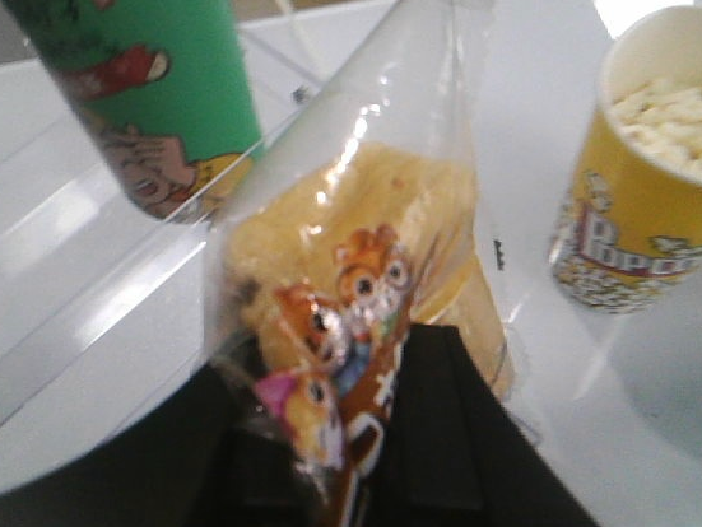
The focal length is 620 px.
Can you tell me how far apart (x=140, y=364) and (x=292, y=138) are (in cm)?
36.7

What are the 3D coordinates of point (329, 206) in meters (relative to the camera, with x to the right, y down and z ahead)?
(-0.004, -0.010, 0.108)

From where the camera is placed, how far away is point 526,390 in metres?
0.42

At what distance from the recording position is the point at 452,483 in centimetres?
7.6

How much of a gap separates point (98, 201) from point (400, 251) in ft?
1.52

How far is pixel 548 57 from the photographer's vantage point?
1.826 ft

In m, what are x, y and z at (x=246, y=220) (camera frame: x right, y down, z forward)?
(-0.018, -0.007, 0.107)

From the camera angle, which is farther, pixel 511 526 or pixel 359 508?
pixel 359 508

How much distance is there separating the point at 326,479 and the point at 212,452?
0.02m

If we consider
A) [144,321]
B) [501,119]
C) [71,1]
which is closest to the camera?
[71,1]

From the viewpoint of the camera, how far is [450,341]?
110 mm

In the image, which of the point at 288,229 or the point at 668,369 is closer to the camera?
the point at 288,229

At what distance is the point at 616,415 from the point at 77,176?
0.45 metres

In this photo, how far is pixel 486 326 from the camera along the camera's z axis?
141 millimetres

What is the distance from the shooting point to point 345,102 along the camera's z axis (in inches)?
4.69

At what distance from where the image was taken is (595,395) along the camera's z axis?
0.42 metres

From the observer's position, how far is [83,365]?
1.472 feet

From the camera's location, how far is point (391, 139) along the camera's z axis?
117 millimetres

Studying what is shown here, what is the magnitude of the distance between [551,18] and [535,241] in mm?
244

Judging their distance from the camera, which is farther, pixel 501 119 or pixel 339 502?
pixel 501 119

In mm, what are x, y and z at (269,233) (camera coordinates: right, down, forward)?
(-14, -5, 105)

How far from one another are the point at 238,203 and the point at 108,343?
381 mm

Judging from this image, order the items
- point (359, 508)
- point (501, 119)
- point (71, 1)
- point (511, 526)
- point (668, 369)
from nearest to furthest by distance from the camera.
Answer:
point (511, 526)
point (359, 508)
point (71, 1)
point (668, 369)
point (501, 119)
